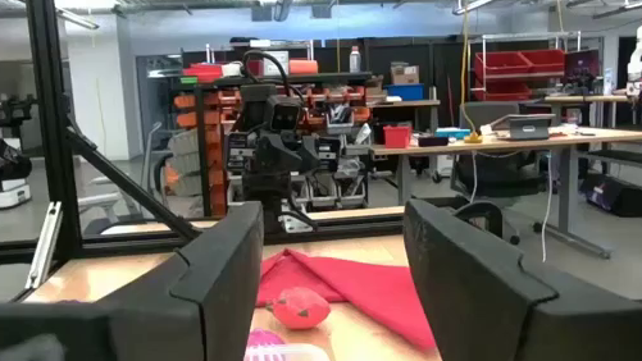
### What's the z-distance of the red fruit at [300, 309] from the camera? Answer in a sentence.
From the viewpoint of this photo, the red fruit at [300, 309] is 47.2 cm away.

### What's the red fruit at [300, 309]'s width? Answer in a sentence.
The red fruit at [300, 309] is roughly 5.5 cm across.

